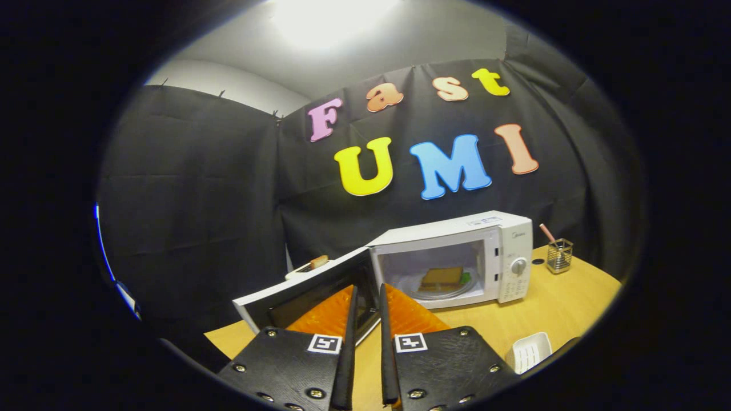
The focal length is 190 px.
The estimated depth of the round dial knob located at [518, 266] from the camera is 0.296 meters.
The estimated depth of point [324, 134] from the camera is 1.026 meters.
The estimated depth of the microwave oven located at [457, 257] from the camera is 0.582 meters.
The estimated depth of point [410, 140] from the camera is 0.836 meters.
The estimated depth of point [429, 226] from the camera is 0.578 meters.
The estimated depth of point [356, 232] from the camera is 0.945 meters.
